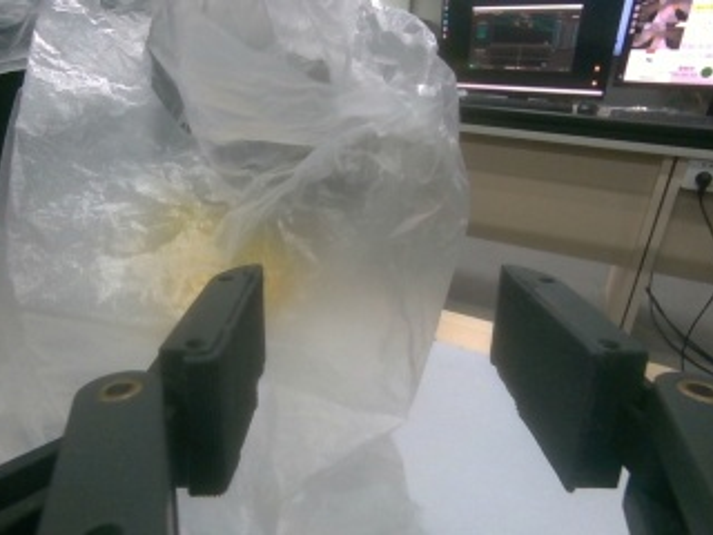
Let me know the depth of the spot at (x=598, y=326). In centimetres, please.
From where the picture was taken, the spot at (x=598, y=326) is about 7.7 centimetres away.
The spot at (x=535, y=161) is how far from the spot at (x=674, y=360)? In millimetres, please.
distance from the spot at (x=674, y=360) to the spot at (x=535, y=161) is roughly 851 millimetres
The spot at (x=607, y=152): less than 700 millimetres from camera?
no
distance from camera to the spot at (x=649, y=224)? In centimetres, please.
The depth of the spot at (x=649, y=224) is 147.2 centimetres.
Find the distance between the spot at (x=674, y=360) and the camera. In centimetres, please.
The estimated depth of the spot at (x=674, y=360) from the camera is 170.5 centimetres.
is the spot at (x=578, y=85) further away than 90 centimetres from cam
yes
